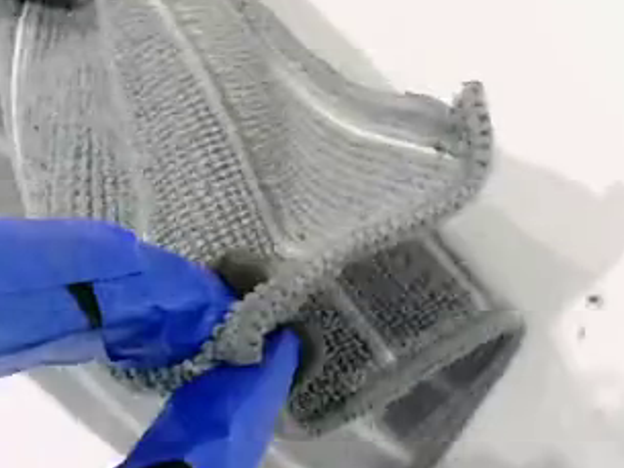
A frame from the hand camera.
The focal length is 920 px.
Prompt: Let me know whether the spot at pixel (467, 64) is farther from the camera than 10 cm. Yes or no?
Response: yes

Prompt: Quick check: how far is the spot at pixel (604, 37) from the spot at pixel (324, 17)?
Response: roughly 6.8 cm

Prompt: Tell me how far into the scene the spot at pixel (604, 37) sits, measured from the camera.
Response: roughly 19.7 cm

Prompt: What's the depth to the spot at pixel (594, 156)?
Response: roughly 20.5 cm

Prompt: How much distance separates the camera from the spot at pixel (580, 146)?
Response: roughly 20.6 cm

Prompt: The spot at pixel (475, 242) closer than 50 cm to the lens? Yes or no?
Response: yes

